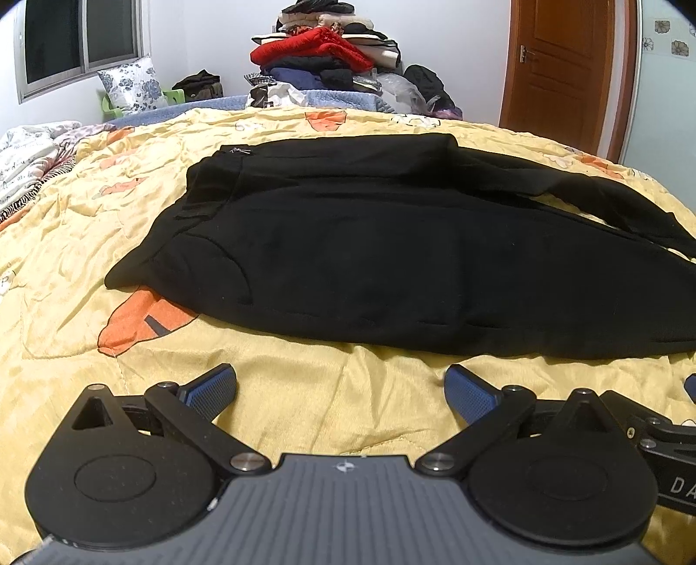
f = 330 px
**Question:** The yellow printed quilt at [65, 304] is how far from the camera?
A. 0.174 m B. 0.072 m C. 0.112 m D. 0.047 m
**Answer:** A. 0.174 m

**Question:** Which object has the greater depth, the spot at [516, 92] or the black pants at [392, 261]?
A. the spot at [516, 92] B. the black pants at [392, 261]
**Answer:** A. the spot at [516, 92]

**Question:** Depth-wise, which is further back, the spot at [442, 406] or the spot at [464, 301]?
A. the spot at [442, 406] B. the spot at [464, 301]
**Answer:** B. the spot at [464, 301]

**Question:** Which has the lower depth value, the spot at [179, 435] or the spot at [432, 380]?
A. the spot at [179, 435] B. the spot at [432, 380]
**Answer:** A. the spot at [179, 435]

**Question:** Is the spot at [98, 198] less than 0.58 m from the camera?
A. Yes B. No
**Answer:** A. Yes

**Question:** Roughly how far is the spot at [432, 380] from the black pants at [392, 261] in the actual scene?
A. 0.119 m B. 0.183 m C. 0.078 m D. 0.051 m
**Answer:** C. 0.078 m

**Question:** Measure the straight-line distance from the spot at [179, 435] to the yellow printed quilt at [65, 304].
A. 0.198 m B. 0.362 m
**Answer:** A. 0.198 m

